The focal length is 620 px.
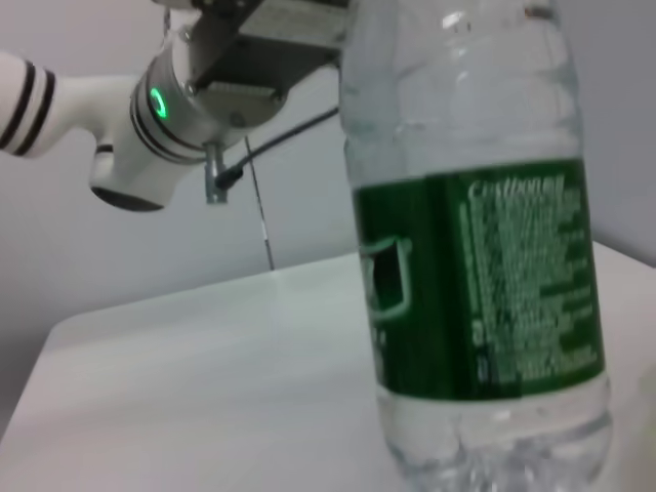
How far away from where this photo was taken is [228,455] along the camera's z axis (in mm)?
422

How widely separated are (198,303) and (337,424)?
297mm

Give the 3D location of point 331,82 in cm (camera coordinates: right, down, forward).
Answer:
(-0.3, -19.2, 72.2)

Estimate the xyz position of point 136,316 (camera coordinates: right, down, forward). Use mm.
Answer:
(-214, 74, 677)

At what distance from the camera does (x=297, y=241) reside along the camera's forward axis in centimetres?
77.2

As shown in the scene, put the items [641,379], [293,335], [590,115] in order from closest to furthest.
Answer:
[641,379] < [293,335] < [590,115]

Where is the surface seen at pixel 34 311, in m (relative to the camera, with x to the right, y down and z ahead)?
(-0.338, 0.072, 0.707)

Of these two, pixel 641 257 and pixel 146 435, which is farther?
pixel 641 257

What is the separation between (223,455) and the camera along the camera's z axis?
1.387ft

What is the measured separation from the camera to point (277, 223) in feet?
2.490

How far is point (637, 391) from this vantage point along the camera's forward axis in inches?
16.79

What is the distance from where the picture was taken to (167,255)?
729mm

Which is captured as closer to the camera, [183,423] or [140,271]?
[183,423]

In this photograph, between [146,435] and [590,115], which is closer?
[146,435]

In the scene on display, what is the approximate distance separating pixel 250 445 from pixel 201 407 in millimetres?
72

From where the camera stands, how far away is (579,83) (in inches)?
27.42

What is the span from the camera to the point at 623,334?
1.638 ft

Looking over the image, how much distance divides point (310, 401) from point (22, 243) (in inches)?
15.92

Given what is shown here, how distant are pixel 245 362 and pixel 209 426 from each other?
0.092 m

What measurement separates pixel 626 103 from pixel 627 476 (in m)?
0.399

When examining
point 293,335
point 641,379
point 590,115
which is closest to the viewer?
point 641,379

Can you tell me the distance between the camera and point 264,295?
679 mm

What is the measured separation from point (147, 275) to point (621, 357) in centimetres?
50.7
